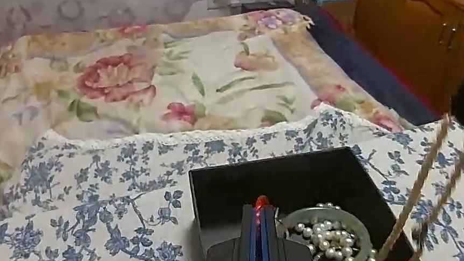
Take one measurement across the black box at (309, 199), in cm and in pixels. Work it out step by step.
Actual size ≈ 13.9 cm
Edge pixels: (192, 201), (382, 198)
Size in the image = √((382 - 192)² + (201 - 198)²) = 190 px
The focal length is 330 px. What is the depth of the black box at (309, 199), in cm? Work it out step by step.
Depth = focal length · actual size / size in the image = 330 · 13.9 / 190 = 24.1 cm
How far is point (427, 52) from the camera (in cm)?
140.6
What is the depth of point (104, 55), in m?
1.034
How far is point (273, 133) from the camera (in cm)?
74.0
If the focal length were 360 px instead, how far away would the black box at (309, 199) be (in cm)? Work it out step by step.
Depth = focal length · actual size / size in the image = 360 · 13.9 / 190 = 26.3 cm
